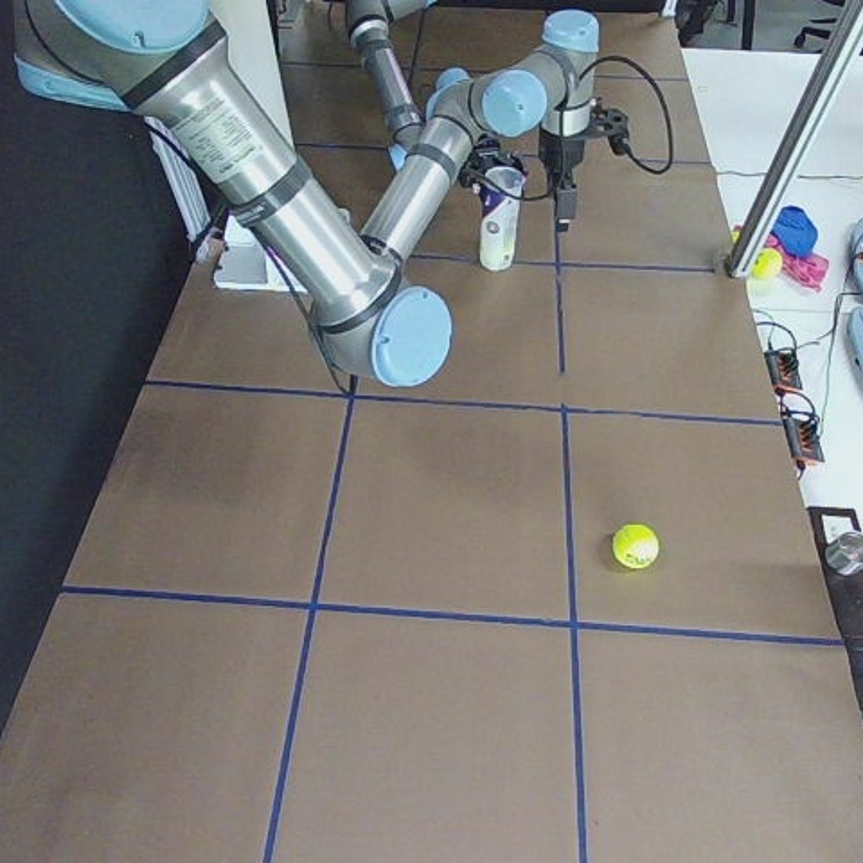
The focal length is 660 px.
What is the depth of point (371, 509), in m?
1.11
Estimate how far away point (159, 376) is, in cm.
127.6
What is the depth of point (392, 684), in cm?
95.6
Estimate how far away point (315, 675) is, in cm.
96.3
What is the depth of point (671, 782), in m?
0.88
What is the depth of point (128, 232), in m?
1.33
